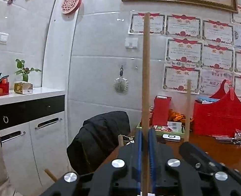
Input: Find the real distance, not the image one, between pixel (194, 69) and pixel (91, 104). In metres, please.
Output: 0.880m
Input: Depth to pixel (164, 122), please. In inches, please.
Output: 38.4in
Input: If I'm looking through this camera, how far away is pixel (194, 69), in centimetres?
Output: 101.6cm
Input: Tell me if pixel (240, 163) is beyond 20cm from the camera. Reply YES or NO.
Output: YES
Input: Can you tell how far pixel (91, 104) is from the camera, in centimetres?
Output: 131.2cm
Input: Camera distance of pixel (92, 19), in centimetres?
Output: 123.9cm
